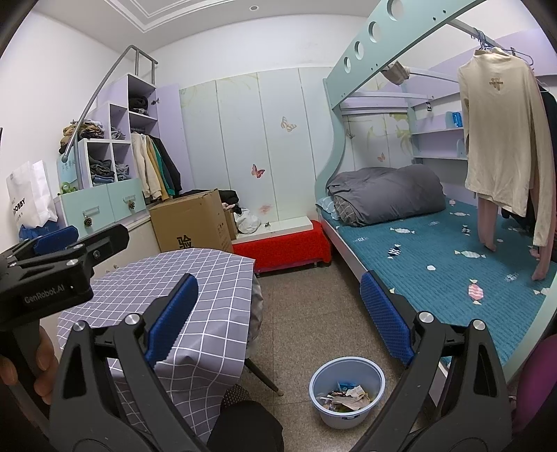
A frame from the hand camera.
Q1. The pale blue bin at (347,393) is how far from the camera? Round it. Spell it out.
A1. fifty-nine centimetres

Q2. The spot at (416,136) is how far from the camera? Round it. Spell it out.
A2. one hundred eighty-five centimetres

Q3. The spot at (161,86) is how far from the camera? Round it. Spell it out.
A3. one hundred seventy-one centimetres

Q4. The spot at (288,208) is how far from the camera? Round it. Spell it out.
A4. two hundred five centimetres

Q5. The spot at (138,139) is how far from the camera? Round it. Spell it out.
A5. one hundred thirty-three centimetres

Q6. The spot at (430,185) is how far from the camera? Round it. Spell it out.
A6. one hundred thirty centimetres

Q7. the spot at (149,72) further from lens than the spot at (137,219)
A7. yes

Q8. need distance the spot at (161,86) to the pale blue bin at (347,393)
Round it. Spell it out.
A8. two hundred eighty centimetres

